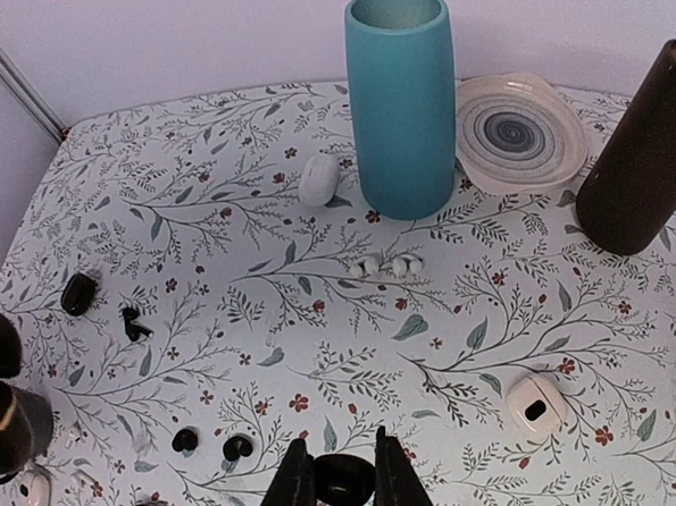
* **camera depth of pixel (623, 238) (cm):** 30
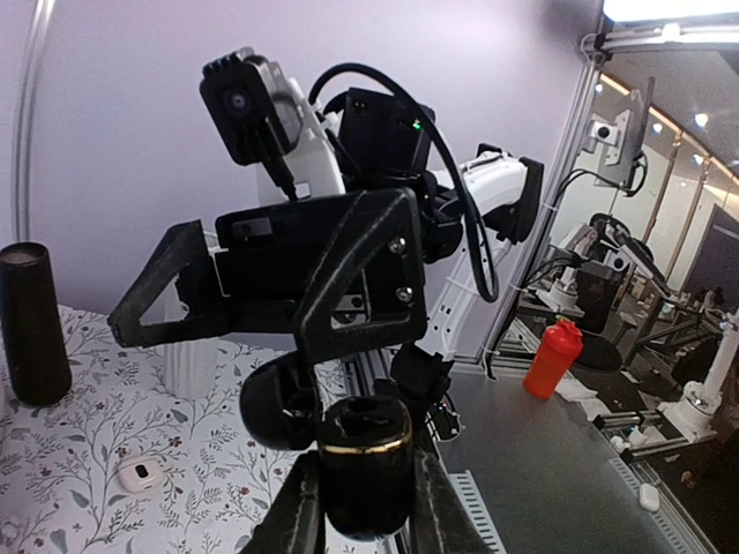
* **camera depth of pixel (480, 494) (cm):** 49
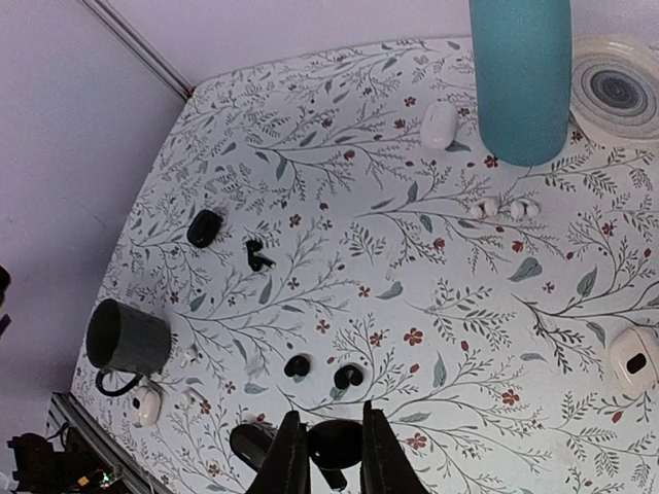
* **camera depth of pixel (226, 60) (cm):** 62
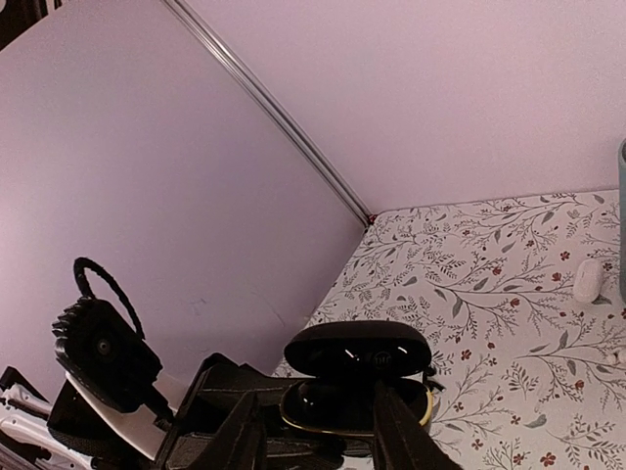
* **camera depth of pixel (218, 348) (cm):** 68
